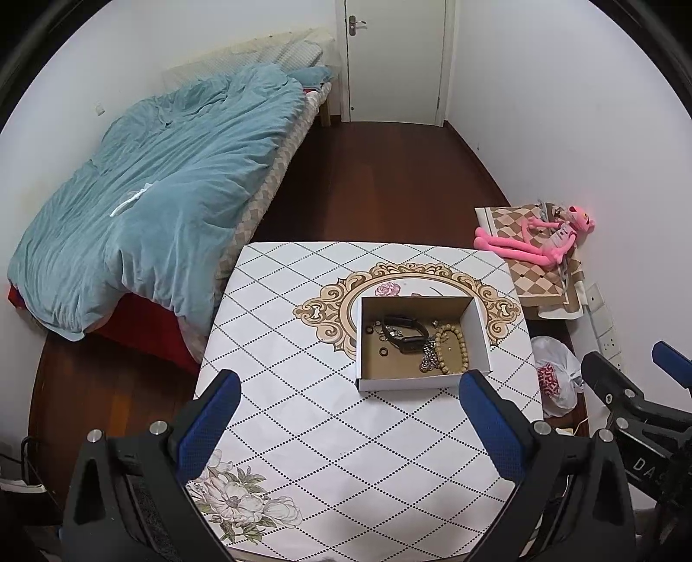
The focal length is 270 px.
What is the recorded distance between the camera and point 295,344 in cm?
41.1

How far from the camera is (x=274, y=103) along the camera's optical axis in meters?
0.825

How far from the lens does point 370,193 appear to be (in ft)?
4.493

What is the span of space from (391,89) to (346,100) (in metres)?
0.405

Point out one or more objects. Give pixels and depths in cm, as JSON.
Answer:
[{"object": "table", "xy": [303, 432], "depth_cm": 33.2}]

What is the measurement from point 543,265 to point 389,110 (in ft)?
6.371

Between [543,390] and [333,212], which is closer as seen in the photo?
[543,390]

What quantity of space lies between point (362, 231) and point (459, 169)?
954mm

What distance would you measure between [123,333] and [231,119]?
0.827 meters

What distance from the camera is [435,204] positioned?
1.311 meters

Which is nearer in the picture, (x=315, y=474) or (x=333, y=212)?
(x=315, y=474)

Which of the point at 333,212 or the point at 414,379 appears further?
the point at 333,212

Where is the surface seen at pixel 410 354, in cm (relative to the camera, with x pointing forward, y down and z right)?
(39.3, 9.2, 9.5)

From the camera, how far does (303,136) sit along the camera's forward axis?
3.286 ft

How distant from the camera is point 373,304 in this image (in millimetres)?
387

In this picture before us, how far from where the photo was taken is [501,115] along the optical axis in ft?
3.488

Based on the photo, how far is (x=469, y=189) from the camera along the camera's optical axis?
4.623 ft

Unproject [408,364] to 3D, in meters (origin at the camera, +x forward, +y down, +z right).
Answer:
(0.385, 0.106, 0.091)
